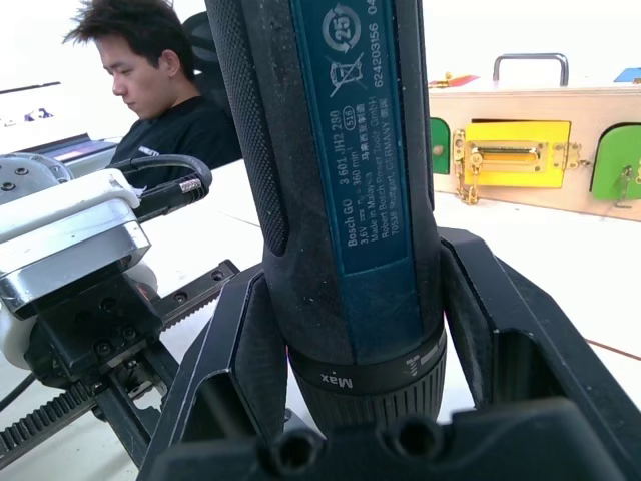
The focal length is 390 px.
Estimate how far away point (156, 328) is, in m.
0.136
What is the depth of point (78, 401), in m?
0.133
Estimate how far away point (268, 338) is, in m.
0.080
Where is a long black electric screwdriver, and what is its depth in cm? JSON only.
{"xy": [326, 82], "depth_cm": 5.9}
